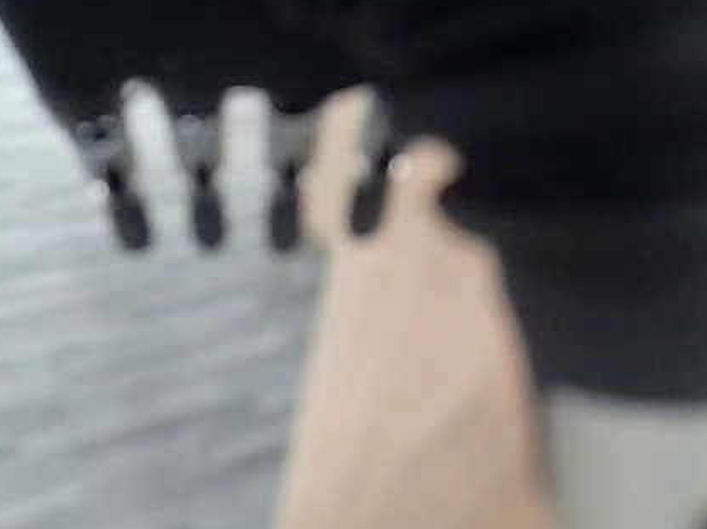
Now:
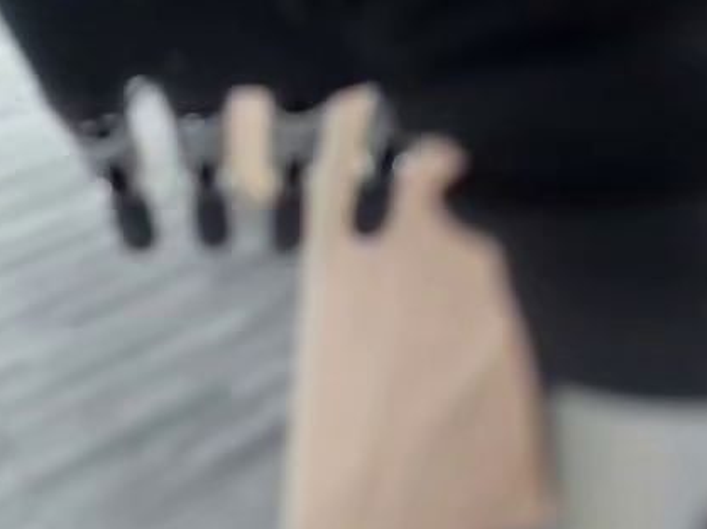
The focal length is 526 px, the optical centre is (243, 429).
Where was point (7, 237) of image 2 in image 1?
[92, 232]
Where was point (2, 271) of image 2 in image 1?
[82, 261]
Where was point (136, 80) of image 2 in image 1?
on the gripper
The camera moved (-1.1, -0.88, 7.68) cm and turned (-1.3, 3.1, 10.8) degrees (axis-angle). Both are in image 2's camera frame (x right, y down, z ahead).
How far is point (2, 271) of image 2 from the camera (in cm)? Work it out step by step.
Match in image 1: (82, 261)
Lens distortion: small
With the camera's turn undone = (82, 261) rotated by (1.3, -3.1, -10.8) degrees = (18, 281)
Shift in x = 18 - 2 = 16 px
Pixels from centre = 18 - 243 = -225 px
Depth = (focal length * move right - pixels from centre * move ahead) / shift = (526 * (-1.1) - (-225) * 7.68) / 16 = (-578.6 - (-1728)) / 16 = 1149.4 / 16 = 71.8 cm
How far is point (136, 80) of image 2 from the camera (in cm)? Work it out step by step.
Match in image 1: it moves with the camera, so can't triangulate
Estimated depth ~ 8.9 cm
